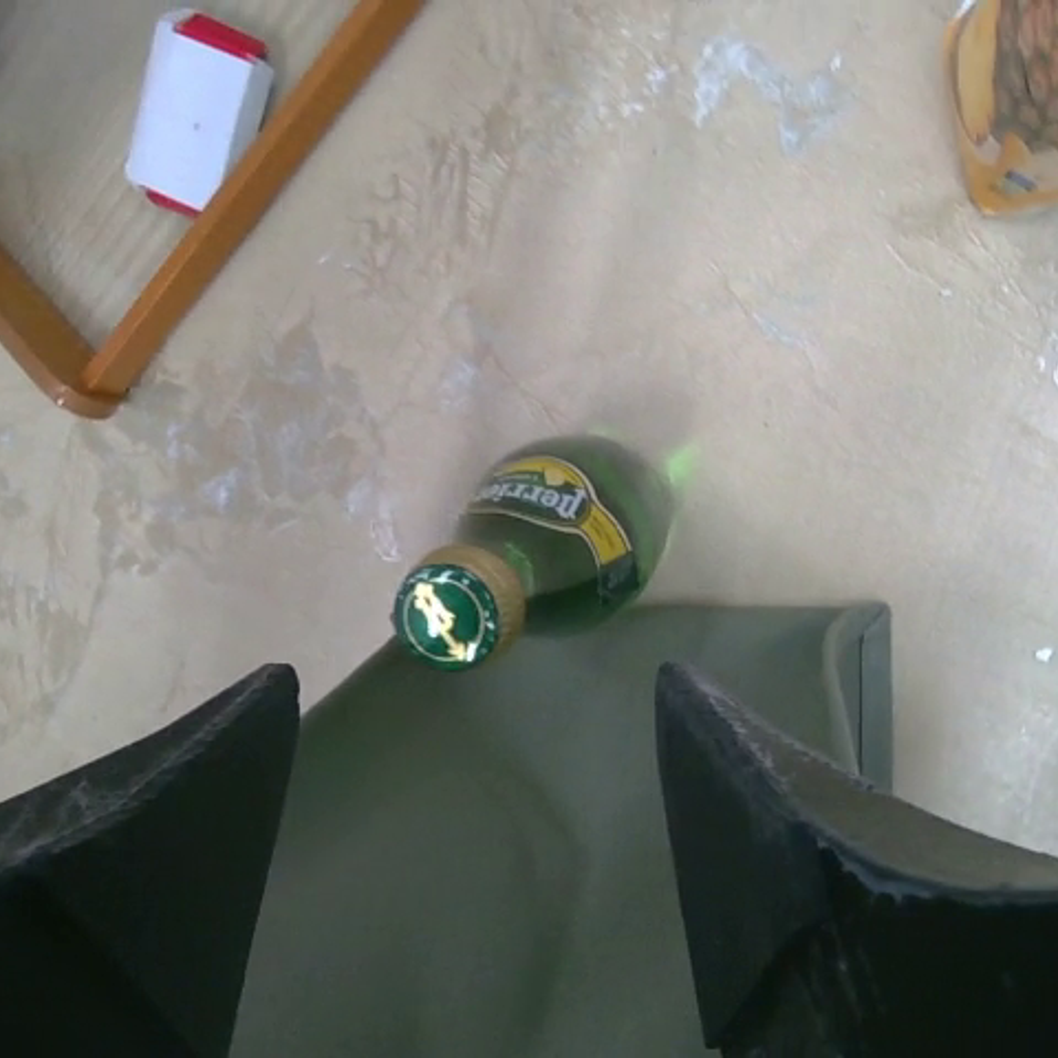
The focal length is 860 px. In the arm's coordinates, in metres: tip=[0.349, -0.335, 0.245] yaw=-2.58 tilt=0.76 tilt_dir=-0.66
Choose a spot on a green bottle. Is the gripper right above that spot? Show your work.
Green bottle: pixel (563, 530)
Going straight down, the gripper lands at: (601, 579)
Gap right in the image ≈ -0.009 m
Gap up in the image ≈ 0.015 m
Image right, in the arm's axes = (cos(yaw), sin(yaw)) = (cos(-2.58), sin(-2.58)) = (-0.846, -0.533)
Image up, in the arm's axes = (-sin(yaw), cos(yaw)) = (0.533, -0.846)
Move = gap right * image right + gap up * image up = -0.009 * (-0.846, -0.533) + 0.015 * (0.533, -0.846) = (0.016, -0.008) m
Target = tip + move = (0.349, -0.335) + (0.016, -0.008) = (0.365, -0.343) m
Length of the move = sqrt(0.016^2 + (-0.008)^2) = 0.018 m
Lined up (within 0.02 m)? 0.018 < 0.02, so yes
